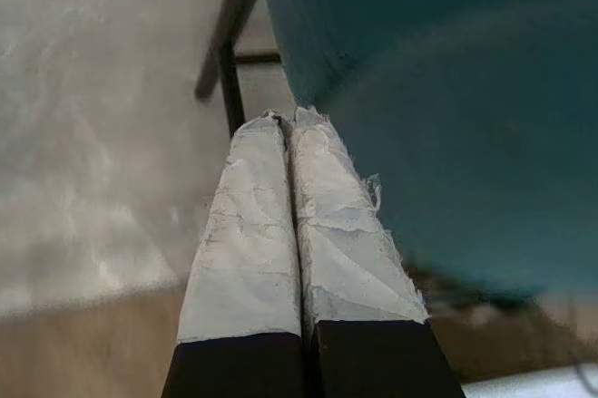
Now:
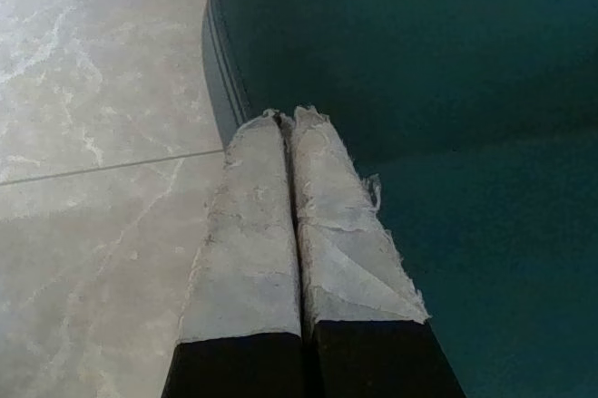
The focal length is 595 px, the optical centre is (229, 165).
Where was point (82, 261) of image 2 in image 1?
[54, 21]
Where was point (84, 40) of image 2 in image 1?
out of view
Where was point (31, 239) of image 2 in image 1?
out of view
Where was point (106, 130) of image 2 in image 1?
out of view
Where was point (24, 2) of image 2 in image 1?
out of view
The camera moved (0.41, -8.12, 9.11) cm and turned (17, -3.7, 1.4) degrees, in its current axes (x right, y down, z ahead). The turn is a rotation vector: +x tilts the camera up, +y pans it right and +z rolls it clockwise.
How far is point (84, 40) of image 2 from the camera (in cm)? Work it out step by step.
In image 1: out of view, so can't triangulate
Estimated depth ≈ 119.4 cm
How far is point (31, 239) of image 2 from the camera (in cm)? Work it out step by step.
In image 1: out of view, so can't triangulate
Estimated depth ≈ 92.0 cm
